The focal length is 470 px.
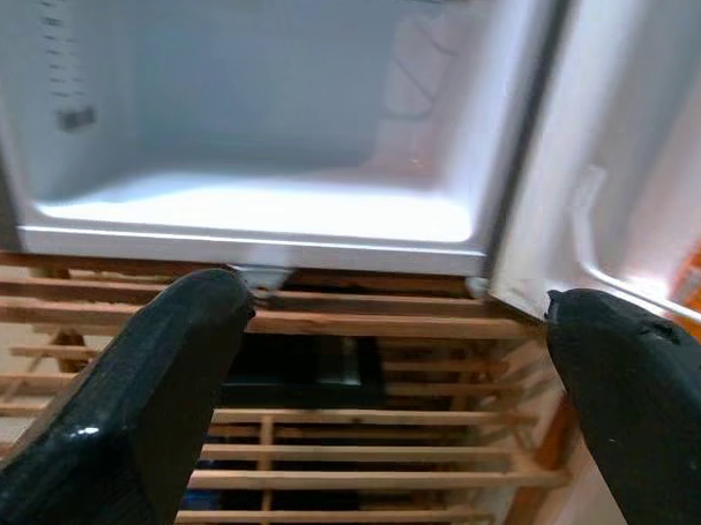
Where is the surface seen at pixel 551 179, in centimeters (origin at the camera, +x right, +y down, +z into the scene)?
(11.1, -4.6, 25.4)

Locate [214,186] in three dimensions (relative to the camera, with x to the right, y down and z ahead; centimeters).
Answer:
(-13.8, -7.7, 47.5)

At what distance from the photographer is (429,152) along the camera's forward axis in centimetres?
53.6

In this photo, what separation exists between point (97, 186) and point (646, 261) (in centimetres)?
44.4

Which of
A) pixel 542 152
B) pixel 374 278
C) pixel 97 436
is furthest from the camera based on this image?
pixel 374 278

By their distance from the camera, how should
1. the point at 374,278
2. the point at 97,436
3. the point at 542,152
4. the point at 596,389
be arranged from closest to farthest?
the point at 97,436, the point at 596,389, the point at 542,152, the point at 374,278

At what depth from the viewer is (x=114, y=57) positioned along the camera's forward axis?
0.456 meters

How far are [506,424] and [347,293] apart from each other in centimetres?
23.6

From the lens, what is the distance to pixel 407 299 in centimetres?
38.2

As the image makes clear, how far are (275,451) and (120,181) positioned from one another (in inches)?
11.92

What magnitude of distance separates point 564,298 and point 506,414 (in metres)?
0.451

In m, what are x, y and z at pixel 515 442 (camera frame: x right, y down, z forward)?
(0.174, 0.189, 0.489)

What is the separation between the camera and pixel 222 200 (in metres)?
0.447

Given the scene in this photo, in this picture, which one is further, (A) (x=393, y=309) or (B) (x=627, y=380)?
(A) (x=393, y=309)

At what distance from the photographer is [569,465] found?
44.7cm

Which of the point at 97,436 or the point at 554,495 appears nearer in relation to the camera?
the point at 97,436

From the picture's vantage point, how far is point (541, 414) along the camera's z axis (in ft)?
1.524

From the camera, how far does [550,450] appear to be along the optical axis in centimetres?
45.1

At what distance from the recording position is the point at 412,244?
402 millimetres

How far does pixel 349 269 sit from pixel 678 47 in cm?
27.0

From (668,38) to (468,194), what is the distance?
193mm

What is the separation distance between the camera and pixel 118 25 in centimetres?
44.6

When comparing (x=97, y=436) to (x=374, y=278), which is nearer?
(x=97, y=436)
